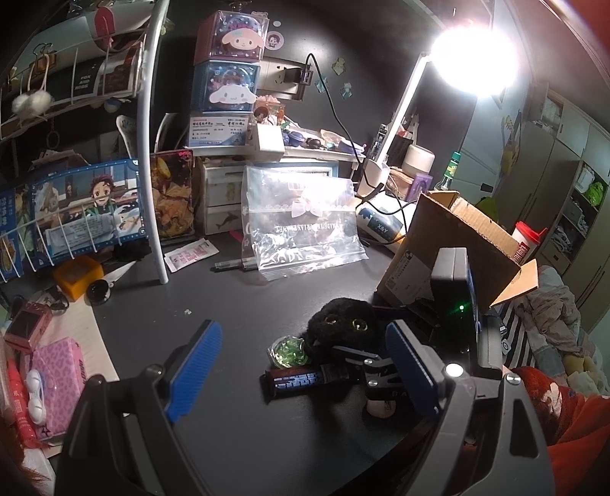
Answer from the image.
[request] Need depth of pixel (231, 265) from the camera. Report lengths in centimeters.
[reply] About 34.0 cm
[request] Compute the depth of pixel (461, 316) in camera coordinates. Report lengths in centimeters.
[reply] About 13.9 cm
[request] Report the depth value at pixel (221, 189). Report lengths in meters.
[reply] About 0.348 m
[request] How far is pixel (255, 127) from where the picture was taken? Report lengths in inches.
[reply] About 12.3 in
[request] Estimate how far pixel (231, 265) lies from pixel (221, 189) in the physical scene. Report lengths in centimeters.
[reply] About 12.4 cm
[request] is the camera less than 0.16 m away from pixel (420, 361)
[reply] Yes
